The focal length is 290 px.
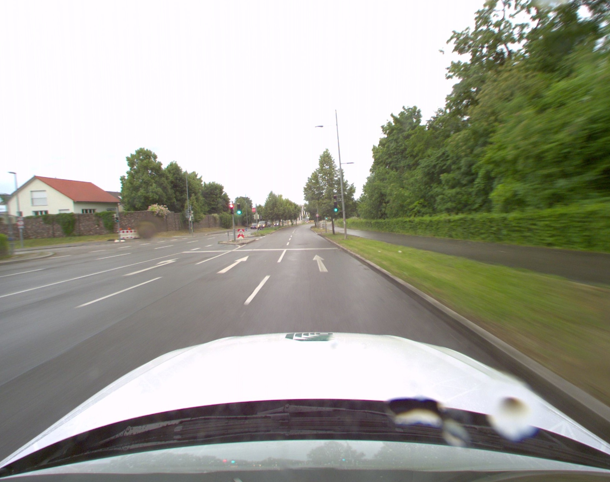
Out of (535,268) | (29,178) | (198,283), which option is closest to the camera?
(535,268)

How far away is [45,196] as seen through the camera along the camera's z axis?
42058 millimetres

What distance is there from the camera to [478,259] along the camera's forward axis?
7291 mm

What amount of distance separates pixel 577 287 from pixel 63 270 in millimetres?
13966

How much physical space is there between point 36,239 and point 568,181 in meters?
47.6

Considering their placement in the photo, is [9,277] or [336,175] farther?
[336,175]

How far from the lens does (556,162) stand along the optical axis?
9948mm

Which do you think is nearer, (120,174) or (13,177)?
(13,177)

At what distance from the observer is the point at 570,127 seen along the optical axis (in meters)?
8.90

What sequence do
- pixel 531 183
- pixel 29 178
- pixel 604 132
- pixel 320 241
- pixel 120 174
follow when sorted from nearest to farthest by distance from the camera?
pixel 604 132 → pixel 531 183 → pixel 320 241 → pixel 29 178 → pixel 120 174

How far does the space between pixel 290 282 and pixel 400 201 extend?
70.8 ft

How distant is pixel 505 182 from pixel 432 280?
37.2 ft

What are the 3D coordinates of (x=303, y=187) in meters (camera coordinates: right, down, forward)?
(-0.12, -6.05, 32.51)

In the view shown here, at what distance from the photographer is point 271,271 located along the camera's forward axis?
8901 millimetres

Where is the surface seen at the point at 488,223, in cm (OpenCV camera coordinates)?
(840, -81, 1330)

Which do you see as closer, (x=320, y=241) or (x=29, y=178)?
(x=320, y=241)

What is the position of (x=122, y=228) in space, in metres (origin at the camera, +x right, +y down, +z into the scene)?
(-22.74, -1.60, 36.25)

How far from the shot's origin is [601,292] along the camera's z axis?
4.02 m

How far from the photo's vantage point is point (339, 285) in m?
6.83

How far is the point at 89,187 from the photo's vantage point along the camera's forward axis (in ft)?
163

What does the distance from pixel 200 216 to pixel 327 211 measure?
29.1 meters

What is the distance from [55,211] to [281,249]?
4447cm

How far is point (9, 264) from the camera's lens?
41.5ft
